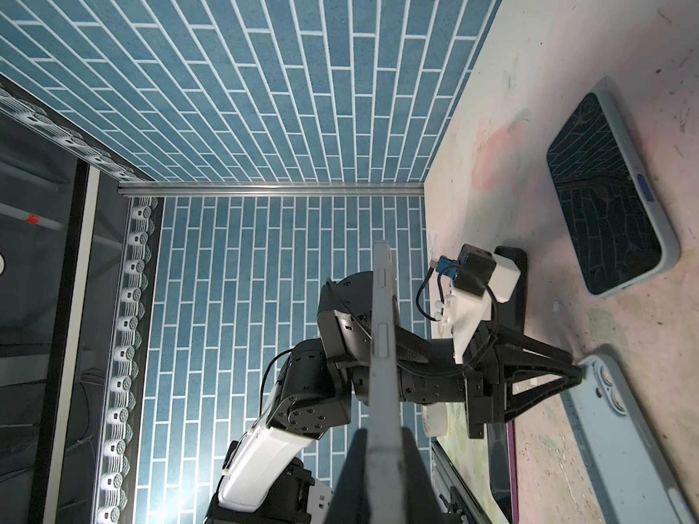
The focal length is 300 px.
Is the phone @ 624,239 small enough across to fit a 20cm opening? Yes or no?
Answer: yes
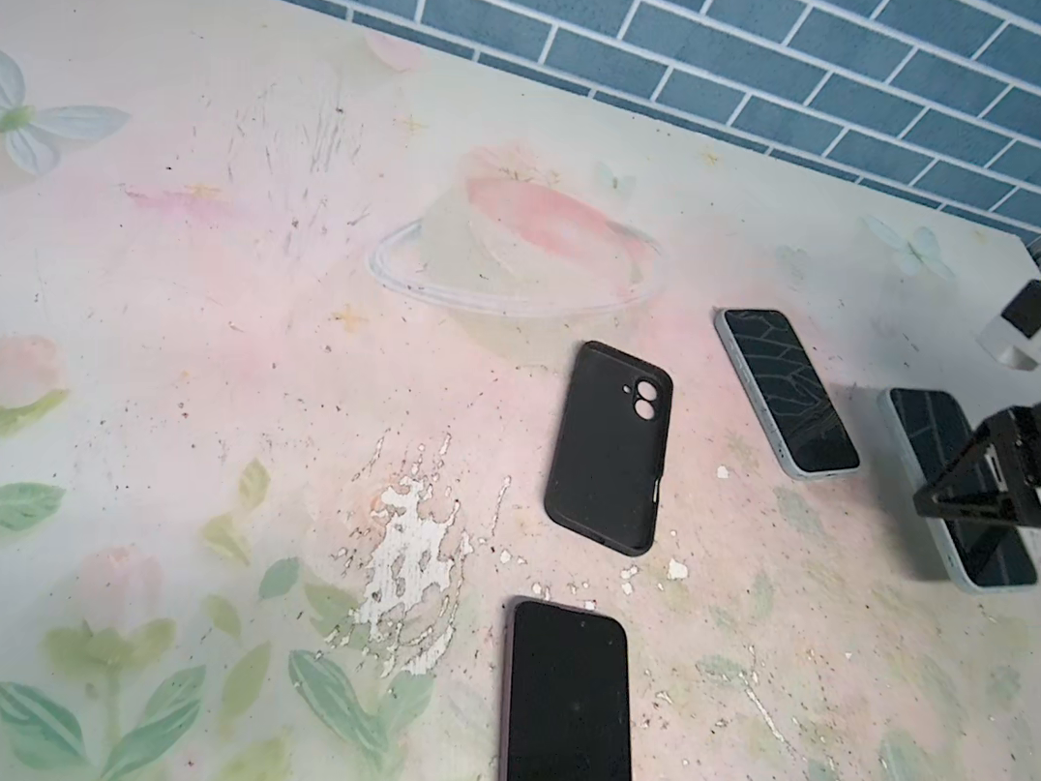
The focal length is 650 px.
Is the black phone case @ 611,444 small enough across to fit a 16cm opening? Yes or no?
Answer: yes
